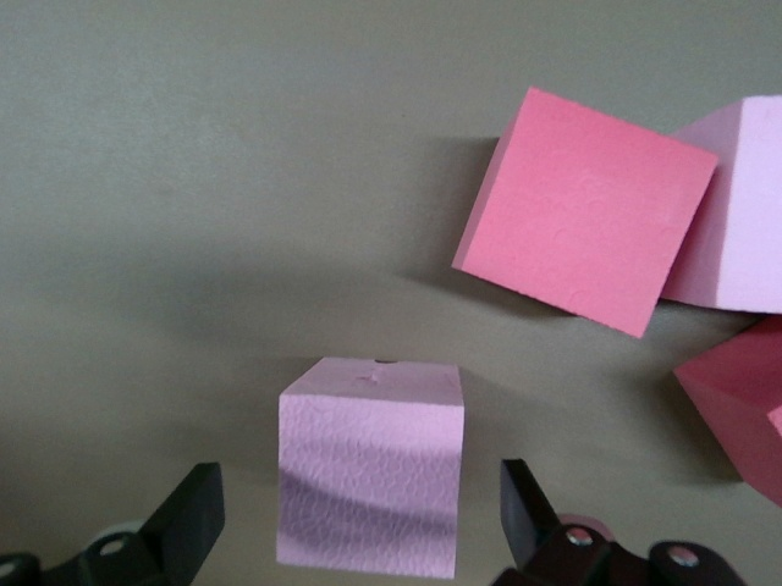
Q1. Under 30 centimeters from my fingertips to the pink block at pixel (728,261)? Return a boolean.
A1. true

